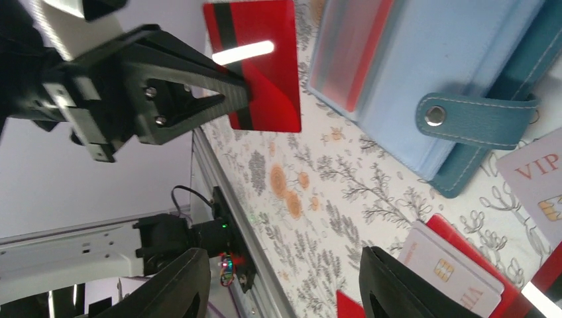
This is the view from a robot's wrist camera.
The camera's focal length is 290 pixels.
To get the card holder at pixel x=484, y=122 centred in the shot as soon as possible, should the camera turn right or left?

right

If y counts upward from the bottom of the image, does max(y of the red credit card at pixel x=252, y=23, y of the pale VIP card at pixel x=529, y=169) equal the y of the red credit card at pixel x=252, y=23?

yes

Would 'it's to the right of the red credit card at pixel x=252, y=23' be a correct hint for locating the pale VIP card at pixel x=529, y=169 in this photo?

yes

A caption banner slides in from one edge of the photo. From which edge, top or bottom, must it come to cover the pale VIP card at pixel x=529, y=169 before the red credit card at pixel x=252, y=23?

bottom

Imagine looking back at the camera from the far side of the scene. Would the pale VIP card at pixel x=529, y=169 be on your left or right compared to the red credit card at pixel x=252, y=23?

left

